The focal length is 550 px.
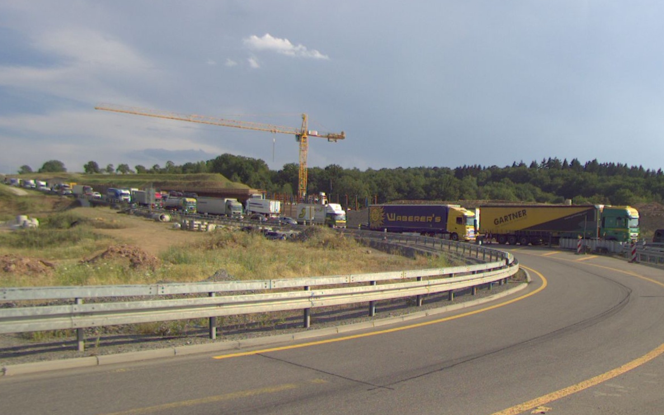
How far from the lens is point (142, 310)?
8.31 m

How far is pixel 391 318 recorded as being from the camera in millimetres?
10976

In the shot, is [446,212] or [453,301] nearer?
[453,301]

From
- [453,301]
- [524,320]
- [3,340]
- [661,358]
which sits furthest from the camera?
[453,301]

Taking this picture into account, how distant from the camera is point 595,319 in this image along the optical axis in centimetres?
1058

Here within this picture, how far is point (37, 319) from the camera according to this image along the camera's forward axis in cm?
745

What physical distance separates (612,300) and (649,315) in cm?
301

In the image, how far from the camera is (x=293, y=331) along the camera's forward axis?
9.25 metres

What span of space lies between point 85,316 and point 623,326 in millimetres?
8974

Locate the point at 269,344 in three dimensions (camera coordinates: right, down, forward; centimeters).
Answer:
(-93, 201, 839)

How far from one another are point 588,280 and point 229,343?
650 inches

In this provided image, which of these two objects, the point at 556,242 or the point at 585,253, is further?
the point at 556,242

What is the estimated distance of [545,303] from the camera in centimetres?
1359

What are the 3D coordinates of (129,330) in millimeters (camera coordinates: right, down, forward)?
(-3489, 2060, 9786)

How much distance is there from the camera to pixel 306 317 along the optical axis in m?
11.0

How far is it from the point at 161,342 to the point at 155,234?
195ft

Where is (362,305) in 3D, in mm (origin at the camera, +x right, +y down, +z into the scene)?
(755, 2312, 13468)

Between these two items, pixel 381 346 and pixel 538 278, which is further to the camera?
pixel 538 278

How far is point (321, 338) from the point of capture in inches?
346

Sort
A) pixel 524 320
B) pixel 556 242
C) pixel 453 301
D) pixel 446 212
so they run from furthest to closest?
1. pixel 446 212
2. pixel 556 242
3. pixel 453 301
4. pixel 524 320

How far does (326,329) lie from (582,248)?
128 feet

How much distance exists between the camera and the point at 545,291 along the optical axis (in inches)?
650

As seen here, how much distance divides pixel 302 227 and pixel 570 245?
29162mm
